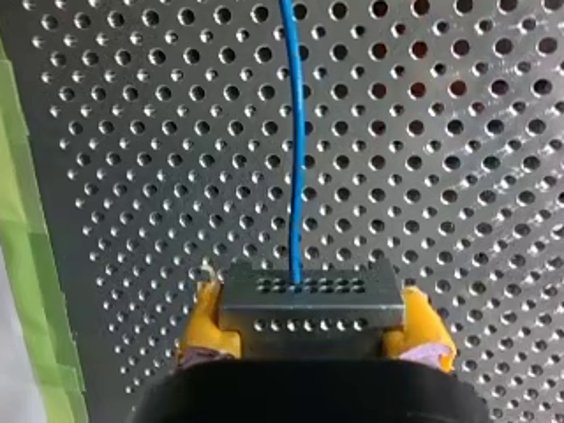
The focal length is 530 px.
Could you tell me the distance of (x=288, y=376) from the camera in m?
0.089

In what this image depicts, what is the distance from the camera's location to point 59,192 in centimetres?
35.1

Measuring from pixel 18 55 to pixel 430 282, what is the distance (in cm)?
27.6

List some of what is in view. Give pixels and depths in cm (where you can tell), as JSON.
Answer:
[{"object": "grey connector", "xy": [312, 304], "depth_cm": 12.7}, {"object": "blue cable", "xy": [300, 141]}]

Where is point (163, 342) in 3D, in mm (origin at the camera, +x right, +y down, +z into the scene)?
(-87, 96, 388)

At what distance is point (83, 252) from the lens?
1.206 ft

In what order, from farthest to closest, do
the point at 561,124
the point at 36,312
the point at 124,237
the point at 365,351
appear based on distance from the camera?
1. the point at 36,312
2. the point at 124,237
3. the point at 561,124
4. the point at 365,351

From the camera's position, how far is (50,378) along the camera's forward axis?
1.413 ft

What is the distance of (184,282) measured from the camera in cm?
36.4

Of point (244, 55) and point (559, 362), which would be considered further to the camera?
point (559, 362)

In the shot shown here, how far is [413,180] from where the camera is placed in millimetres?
296

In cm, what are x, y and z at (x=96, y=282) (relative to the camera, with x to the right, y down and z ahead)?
(-13.0, 5.0, 37.7)

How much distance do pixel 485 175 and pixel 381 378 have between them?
8.85 inches

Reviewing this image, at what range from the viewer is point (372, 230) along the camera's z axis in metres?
0.315

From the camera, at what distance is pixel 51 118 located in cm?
32.8

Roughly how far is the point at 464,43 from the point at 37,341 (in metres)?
0.366

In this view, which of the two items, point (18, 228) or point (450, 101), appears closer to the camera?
point (450, 101)

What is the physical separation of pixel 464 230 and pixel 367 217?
0.183ft
